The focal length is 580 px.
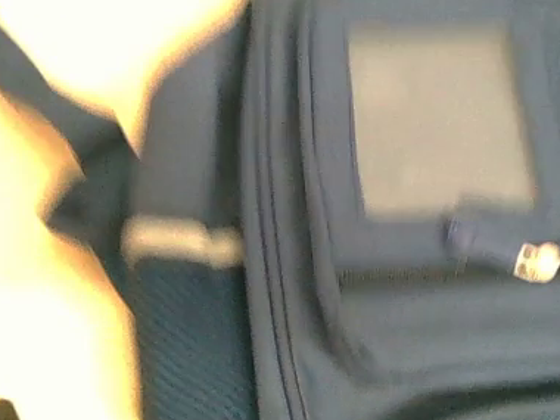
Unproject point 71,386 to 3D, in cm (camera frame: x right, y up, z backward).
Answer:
(-8.4, -7.1, -23.1)

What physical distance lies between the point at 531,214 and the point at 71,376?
0.196 meters

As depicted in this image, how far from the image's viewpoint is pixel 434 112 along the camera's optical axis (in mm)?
242

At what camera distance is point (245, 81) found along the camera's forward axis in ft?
0.762

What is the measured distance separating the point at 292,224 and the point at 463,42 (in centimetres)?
11.8

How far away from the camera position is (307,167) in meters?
0.218

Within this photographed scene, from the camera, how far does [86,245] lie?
0.239m

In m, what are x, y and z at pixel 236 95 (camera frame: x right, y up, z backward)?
(-0.018, 0.047, -0.235)

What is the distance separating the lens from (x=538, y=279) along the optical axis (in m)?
0.217

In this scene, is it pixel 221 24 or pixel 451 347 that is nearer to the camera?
pixel 451 347

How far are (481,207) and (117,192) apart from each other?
0.149 m

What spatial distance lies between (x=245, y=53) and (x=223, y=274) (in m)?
0.094

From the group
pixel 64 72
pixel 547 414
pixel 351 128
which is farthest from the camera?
pixel 64 72

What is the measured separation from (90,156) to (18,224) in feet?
0.140

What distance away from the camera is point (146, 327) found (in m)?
0.197

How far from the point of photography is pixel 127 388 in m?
0.236

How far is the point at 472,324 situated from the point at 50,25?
0.243 metres

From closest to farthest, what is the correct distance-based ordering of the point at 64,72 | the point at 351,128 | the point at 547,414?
the point at 547,414, the point at 351,128, the point at 64,72

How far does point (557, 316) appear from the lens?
21.0 centimetres

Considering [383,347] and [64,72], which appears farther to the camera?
[64,72]

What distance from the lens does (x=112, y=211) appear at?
0.780 ft

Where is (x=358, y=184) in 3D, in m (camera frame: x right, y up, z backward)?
(0.030, 0.010, -0.222)
